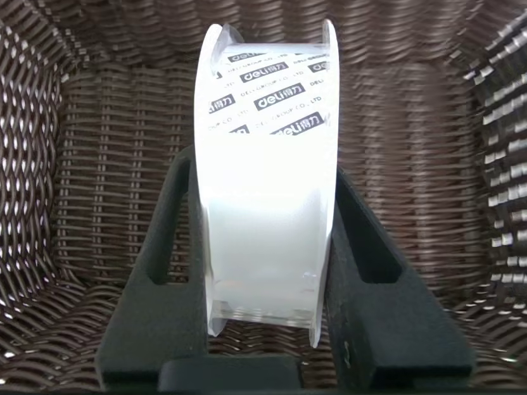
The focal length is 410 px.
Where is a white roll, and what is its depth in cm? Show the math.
Position in the image: (266, 84)
Edges: (198, 179), (334, 183)
Size in pixels = sqrt((334 - 198)^2 + (183 - 179)^2) = 136 px
Actual size ≈ 4.0 cm
Distance from the camera = focal length * actual size / size in pixels = 410 * 4.0 / 136 = 12.1 cm
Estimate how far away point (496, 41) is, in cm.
19.7
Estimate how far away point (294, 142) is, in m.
0.120
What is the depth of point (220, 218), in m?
0.126
